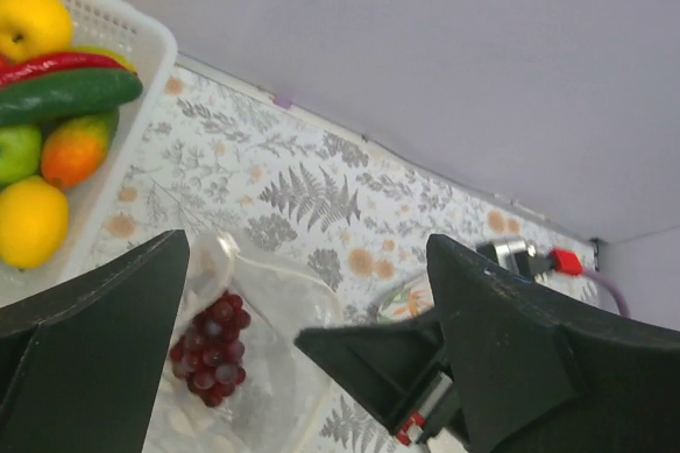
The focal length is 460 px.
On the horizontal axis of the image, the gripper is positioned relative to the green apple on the right.
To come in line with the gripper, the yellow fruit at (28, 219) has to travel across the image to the right.
